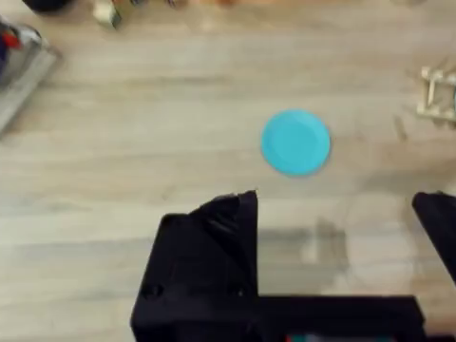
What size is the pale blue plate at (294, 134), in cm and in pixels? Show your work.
Actual size: about 11.5 cm
Edge pixels: (261, 142), (330, 142)
Size in the image = 330 - 261 = 69 px
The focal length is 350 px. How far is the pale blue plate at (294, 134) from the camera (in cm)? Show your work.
Depth = focal length * actual size / size in the image = 350 * 11.5 / 69 = 58.3 cm
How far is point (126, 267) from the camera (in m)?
0.539
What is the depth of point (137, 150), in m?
0.575
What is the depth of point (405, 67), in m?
0.622
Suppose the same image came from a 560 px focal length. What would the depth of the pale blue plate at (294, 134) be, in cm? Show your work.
Depth = focal length * actual size / size in the image = 560 * 11.5 / 69 = 93.3 cm
